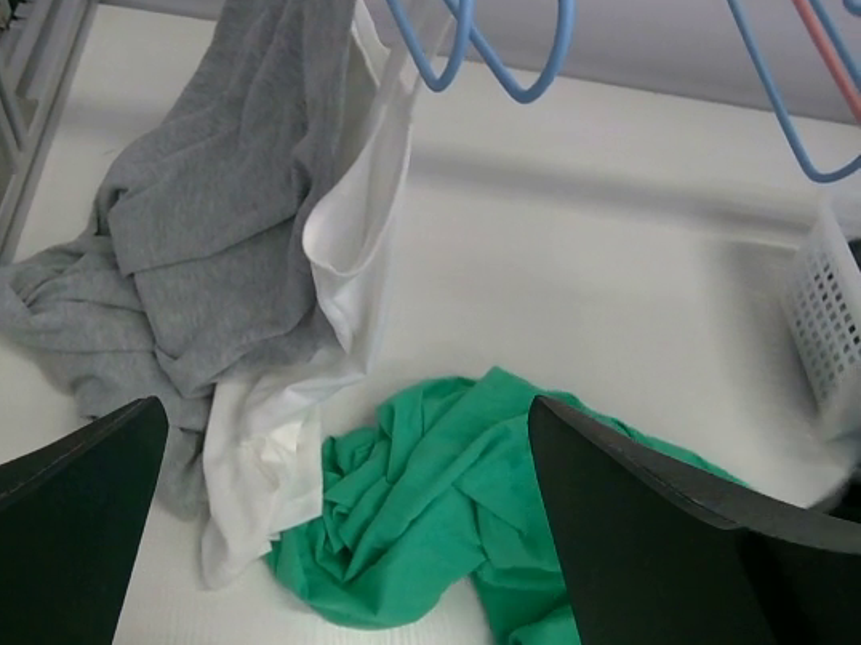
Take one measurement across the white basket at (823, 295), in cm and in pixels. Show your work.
True size: about 19.3 cm
Opposite edges: (822, 205), (822, 432)
Size in the image = 432 - 205 = 227 px
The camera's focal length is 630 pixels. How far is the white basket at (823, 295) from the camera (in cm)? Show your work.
Depth = focal length * true size / size in the image = 630 * 19.3 / 227 = 53.6 cm
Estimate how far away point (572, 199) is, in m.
0.62
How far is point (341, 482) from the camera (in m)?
0.39
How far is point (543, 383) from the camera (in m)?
0.51
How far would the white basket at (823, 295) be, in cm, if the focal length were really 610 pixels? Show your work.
Depth = focal length * true size / size in the image = 610 * 19.3 / 227 = 51.9 cm
